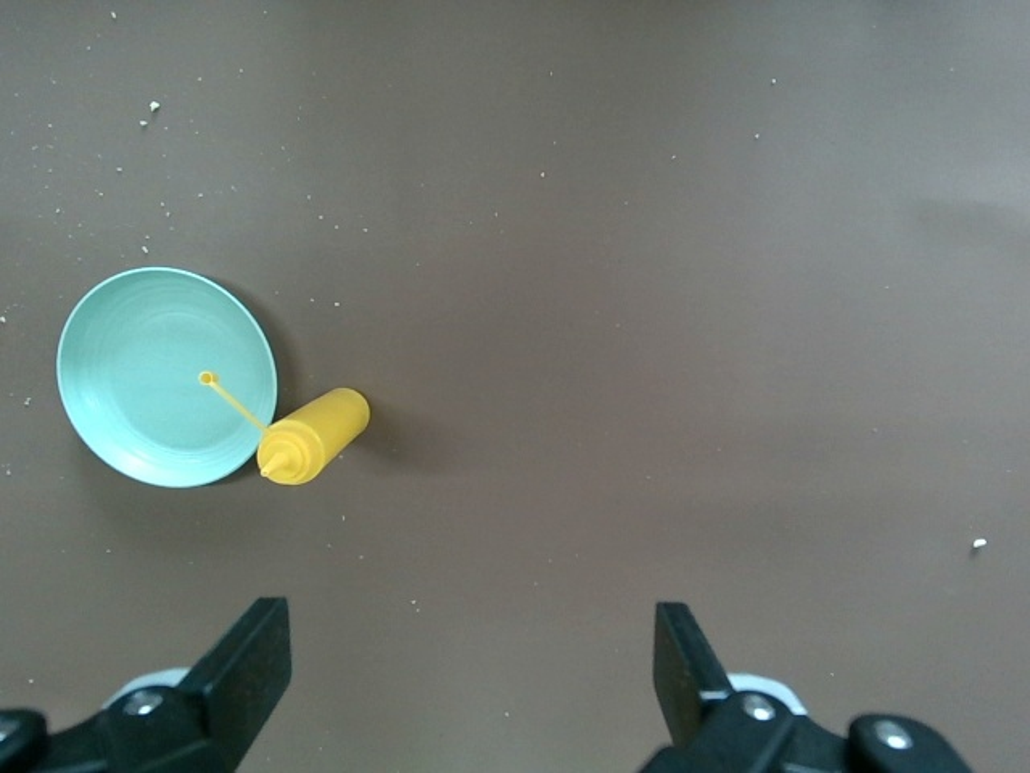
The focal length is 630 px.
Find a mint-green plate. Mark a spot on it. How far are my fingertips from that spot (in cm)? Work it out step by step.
Where the fingertips would meet: pixel (478, 616), depth ≈ 16.4 cm
Mint-green plate: pixel (148, 329), depth ≈ 56.2 cm
Ahead = object depth - fingertip depth = 56.2 - 16.4 = 39.8 cm
Right of the fingertips ≈ -32.6 cm
Down from the fingertips ≈ -11.4 cm
Total distance = √(ahead² + right² + down²) = √(39.8² + (-32.6)² + (-11.4)²) = 52.7 cm
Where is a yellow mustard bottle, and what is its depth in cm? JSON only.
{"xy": [301, 442], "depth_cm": 43.0}
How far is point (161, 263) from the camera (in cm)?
55.7
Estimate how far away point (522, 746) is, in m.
0.632
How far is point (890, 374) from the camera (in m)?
0.561
